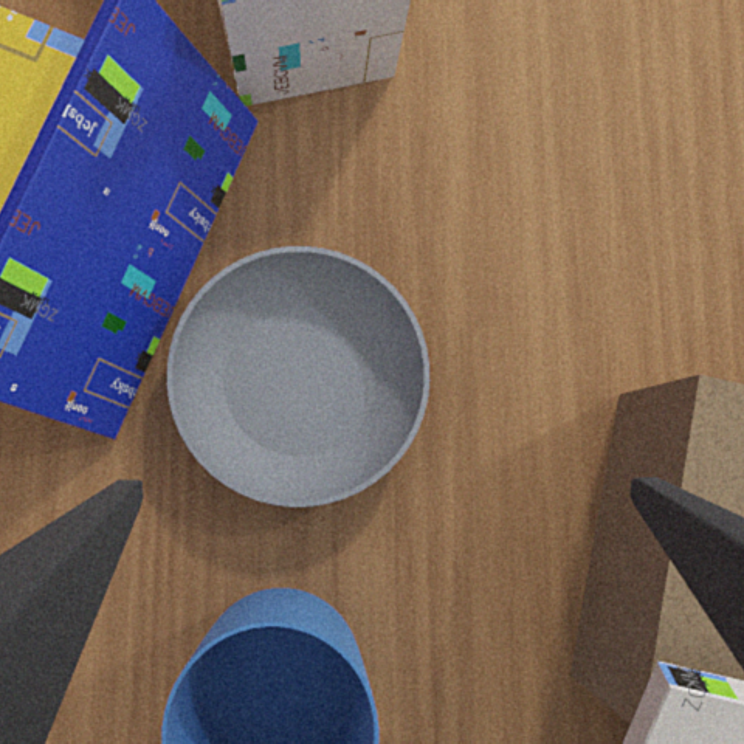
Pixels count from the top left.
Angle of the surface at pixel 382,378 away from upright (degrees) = 62
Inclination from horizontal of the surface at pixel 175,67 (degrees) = 62
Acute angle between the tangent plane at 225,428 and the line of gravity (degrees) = 58
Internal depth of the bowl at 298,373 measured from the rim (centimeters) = 1.9
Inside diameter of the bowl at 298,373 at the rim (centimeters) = 8.4
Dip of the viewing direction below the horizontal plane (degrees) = 81
